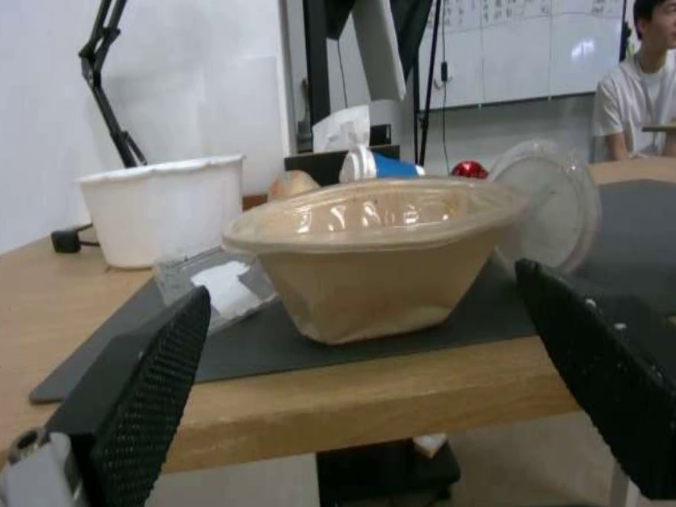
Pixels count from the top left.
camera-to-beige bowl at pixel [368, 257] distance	193 mm
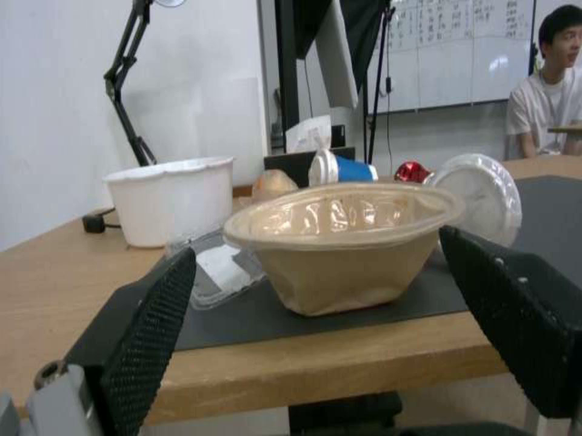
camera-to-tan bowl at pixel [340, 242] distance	185 mm
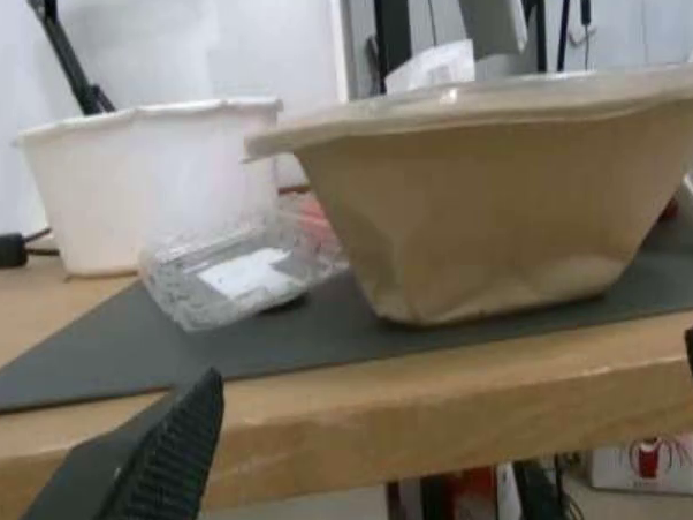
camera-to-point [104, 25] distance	782 mm
